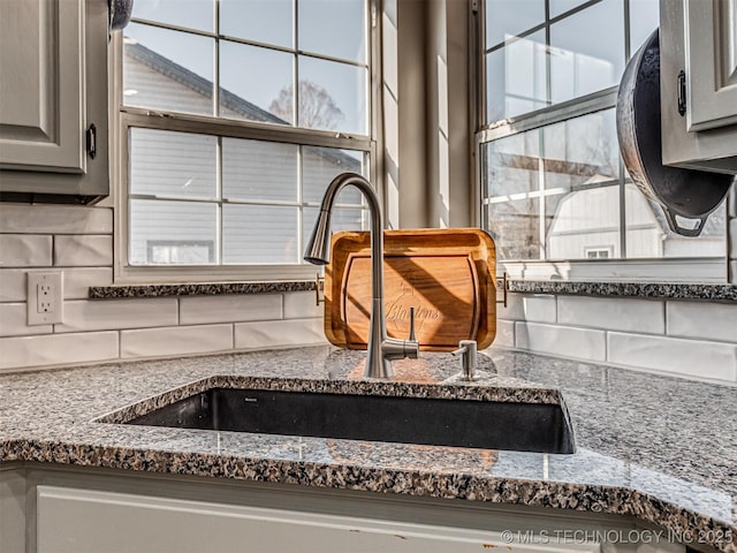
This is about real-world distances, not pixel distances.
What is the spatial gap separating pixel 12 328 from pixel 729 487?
4.72ft

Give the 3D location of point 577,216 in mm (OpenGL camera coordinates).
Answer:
(555, 161, -1566)

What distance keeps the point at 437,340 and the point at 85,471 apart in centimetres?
88

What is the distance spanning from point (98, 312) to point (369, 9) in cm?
128

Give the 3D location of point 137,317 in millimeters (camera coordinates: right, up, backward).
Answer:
(-597, -106, -1524)

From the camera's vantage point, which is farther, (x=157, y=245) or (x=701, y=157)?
(x=157, y=245)

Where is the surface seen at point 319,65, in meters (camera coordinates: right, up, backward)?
(-0.16, 0.67, -1.88)

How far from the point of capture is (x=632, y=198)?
1430mm

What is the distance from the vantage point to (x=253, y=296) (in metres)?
1.67

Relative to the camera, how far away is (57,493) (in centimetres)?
89

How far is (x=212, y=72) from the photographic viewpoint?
1.71 meters

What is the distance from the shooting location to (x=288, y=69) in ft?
5.98

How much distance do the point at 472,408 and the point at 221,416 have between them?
21.9 inches

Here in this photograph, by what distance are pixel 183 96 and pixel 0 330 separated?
77cm

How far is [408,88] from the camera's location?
1911 millimetres

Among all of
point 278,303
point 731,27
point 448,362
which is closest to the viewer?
point 731,27

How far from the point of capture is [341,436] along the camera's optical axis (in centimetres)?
125

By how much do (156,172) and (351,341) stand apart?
71cm

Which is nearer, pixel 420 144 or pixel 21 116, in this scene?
pixel 21 116

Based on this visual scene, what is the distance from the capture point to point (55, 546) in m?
0.88

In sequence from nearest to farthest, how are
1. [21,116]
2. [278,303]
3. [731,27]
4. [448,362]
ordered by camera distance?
[731,27] → [21,116] → [448,362] → [278,303]

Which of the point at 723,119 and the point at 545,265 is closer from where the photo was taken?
the point at 723,119

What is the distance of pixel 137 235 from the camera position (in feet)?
5.19
